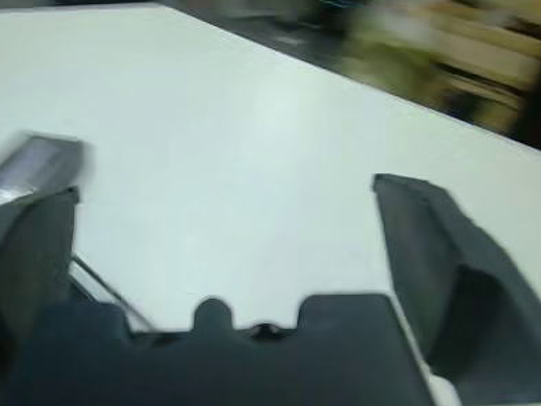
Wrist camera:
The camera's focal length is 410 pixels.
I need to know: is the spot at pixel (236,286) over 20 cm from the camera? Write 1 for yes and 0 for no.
1
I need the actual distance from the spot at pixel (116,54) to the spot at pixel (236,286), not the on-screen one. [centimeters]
They're about 47.8 cm apart.
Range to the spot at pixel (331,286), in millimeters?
It's roughly 291 mm from the lens.
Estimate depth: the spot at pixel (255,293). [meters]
About 0.271 m from the camera.
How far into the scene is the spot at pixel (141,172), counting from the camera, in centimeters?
The spot at pixel (141,172) sits about 36.0 cm away.
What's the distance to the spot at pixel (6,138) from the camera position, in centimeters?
Around 36.0 cm.
